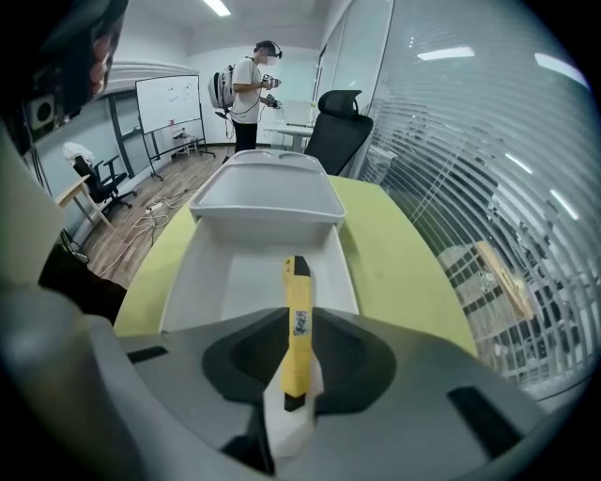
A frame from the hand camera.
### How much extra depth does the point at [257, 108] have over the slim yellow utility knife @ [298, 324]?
about 39.7 inches

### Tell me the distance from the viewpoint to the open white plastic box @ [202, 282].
about 5.3 inches

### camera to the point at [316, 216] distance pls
about 6.3 inches

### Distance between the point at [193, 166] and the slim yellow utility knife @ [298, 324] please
about 127.8 inches

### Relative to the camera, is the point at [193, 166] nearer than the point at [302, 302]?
no

